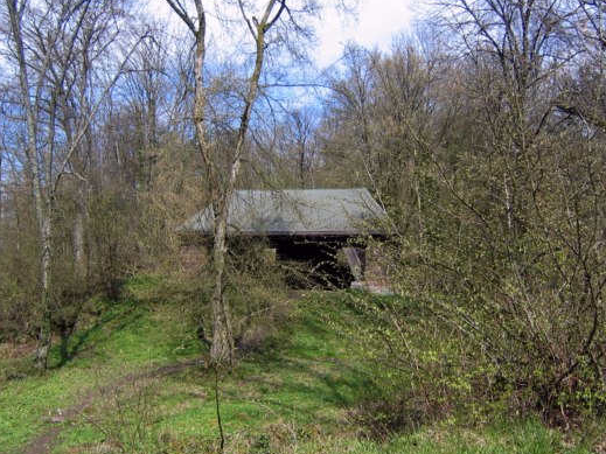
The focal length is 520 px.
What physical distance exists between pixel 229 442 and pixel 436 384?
2.69 metres

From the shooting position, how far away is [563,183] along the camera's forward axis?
4892 mm

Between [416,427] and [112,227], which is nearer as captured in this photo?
[416,427]

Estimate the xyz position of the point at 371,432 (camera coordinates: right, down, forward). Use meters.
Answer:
(0.79, 2.35, 5.95)

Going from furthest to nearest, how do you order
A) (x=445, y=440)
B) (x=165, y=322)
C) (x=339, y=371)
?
(x=165, y=322)
(x=339, y=371)
(x=445, y=440)

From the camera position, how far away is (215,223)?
1248 centimetres

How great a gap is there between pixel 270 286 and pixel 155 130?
17194mm

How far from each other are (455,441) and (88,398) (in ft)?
27.6

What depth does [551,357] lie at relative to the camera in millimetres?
4802

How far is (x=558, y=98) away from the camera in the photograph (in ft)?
23.1

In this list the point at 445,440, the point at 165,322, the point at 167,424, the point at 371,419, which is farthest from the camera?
the point at 165,322

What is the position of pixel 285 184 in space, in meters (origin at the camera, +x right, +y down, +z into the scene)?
(-0.43, -1.04, 12.78)

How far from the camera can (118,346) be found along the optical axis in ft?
48.3

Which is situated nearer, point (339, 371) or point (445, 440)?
point (445, 440)

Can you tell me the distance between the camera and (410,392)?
6419mm

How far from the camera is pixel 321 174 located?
31.3 metres

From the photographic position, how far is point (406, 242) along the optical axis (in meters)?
5.91

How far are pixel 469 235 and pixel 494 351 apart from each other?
1509 mm

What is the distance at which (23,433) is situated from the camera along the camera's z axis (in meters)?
8.51

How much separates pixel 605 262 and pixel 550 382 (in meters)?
1.20

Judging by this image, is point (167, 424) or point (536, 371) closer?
point (536, 371)

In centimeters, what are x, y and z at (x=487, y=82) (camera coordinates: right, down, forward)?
(231, -181, 645)

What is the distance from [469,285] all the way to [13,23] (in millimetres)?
11826
